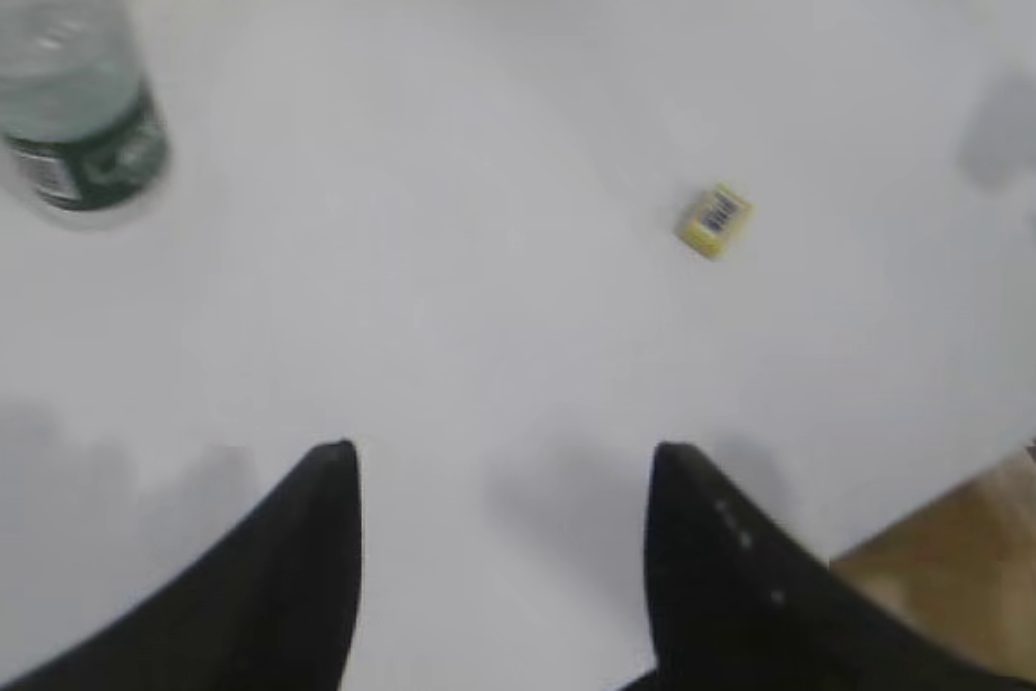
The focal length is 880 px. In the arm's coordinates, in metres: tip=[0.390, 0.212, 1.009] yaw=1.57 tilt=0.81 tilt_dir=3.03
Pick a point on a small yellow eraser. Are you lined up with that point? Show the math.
Small yellow eraser: at (718, 216)
Where the gripper would land if lowered vertically: (418, 625)
Error right in the picture ≈ 0.134 m
Error up in the picture ≈ 0.180 m
Picture right, in the arm's axes = (cos(yaw), sin(yaw)) = (cos(1.57), sin(1.57)) = (0.001, 1.000)
Picture up, in the arm's axes = (-sin(yaw), cos(yaw)) = (-1.000, 0.001)
Move = error right · picture right + error up · picture up = 0.134 · (0.001, 1.000) + 0.180 · (-1.000, 0.001) = (-0.180, 0.134) m
New position = tip + move = (0.390, 0.212) + (-0.180, 0.134) = (0.210, 0.346) m
Length of the move = √((-0.180)² + 0.134²) = 0.224 m
Lined up (within 0.02 m)? 0.224 ≥ 0.02, so no
